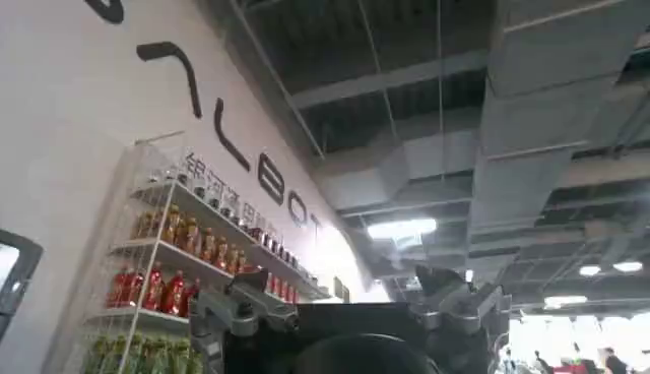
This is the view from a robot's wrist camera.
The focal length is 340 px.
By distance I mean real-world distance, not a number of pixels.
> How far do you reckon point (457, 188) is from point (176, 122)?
4.39 meters.
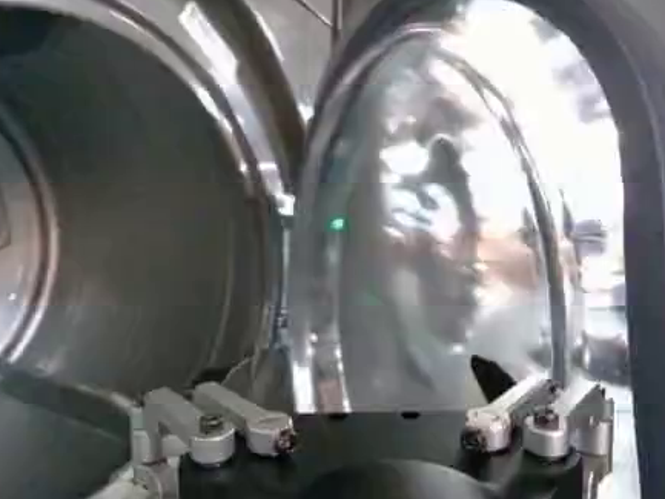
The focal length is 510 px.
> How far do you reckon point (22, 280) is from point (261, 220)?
0.61 meters.
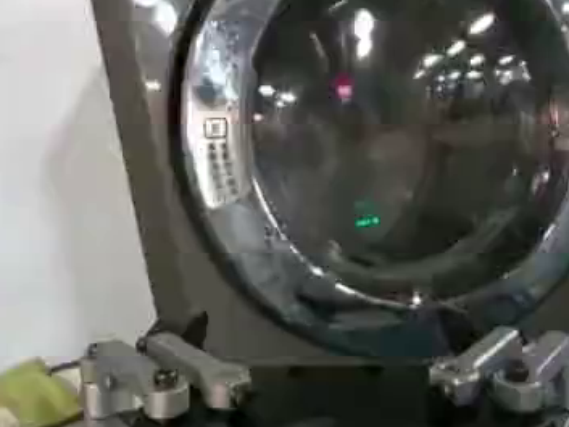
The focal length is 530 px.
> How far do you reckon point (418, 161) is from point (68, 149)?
0.93 meters.
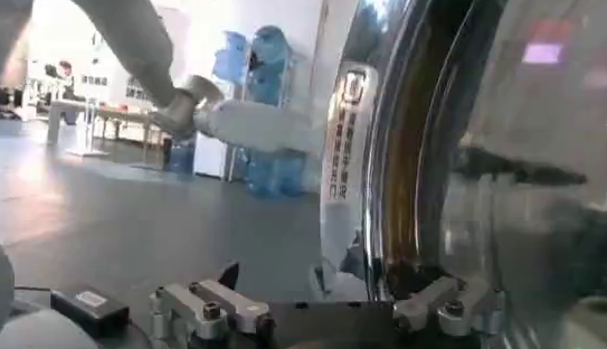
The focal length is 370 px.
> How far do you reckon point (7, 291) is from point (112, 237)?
0.96 meters.
